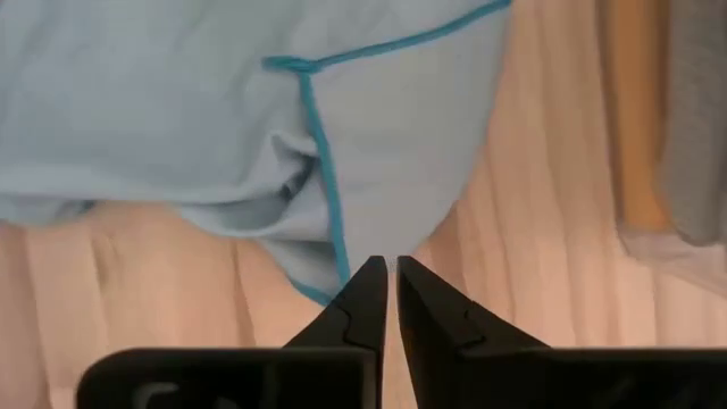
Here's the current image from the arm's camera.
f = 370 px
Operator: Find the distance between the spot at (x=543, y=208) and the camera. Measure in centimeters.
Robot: 22.5cm.
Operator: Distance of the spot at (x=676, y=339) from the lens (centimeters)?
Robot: 22.7cm.
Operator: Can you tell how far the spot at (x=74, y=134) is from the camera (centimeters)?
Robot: 22.8cm.
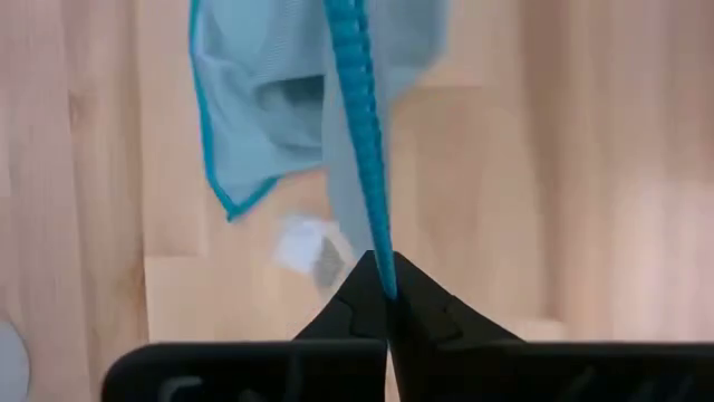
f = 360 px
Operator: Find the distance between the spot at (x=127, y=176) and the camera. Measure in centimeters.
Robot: 24.1cm.
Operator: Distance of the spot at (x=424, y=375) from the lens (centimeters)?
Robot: 6.6cm.
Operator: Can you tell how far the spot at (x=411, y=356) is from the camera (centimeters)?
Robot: 7.5cm.
